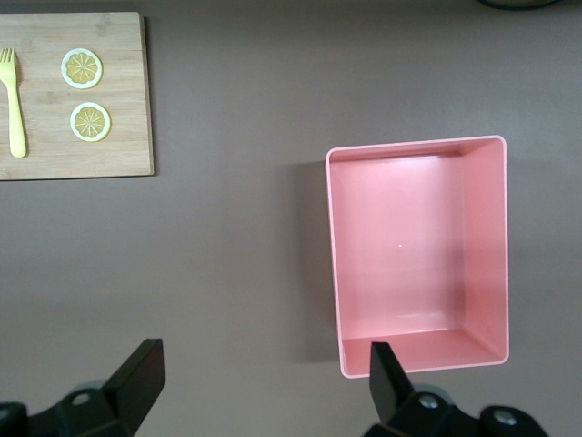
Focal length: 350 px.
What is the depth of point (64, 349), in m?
0.58
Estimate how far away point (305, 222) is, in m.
0.57
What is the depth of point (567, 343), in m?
0.60
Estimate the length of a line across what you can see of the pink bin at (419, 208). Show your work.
True size ~ 25.2 cm
Edges: (333, 263), (506, 250)
Apparent size = sqrt((506 - 333)**2 + (263 - 250)**2) = 173 px
